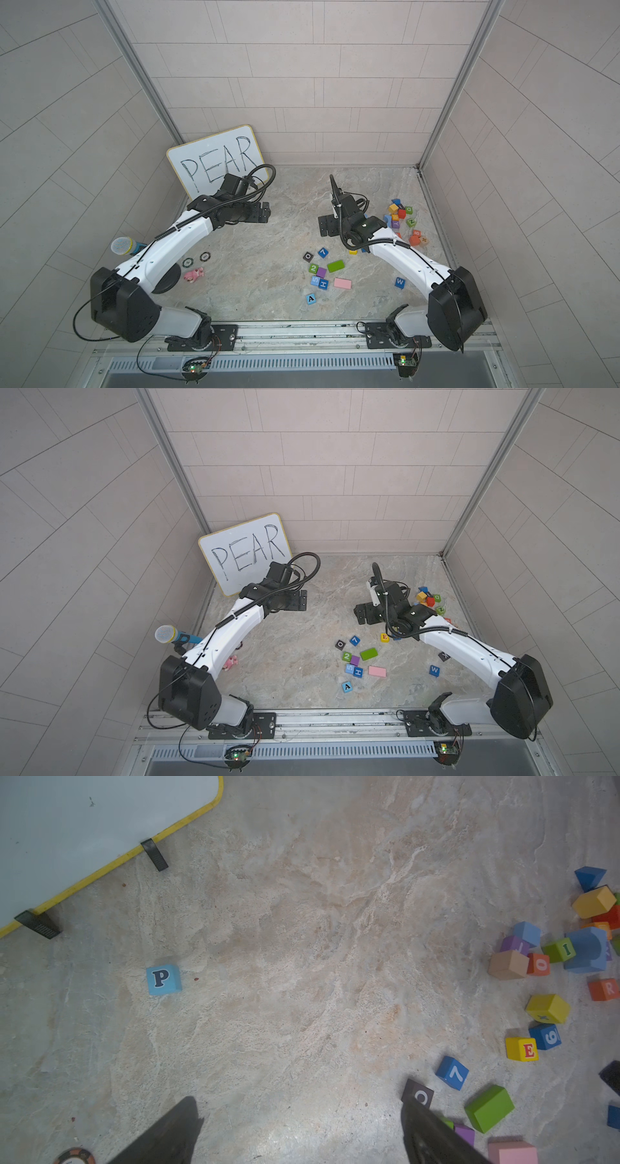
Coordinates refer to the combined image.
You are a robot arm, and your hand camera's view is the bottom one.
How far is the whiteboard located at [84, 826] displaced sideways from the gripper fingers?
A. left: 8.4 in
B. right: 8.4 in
A.

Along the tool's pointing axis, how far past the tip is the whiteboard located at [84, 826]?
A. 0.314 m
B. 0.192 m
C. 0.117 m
B.

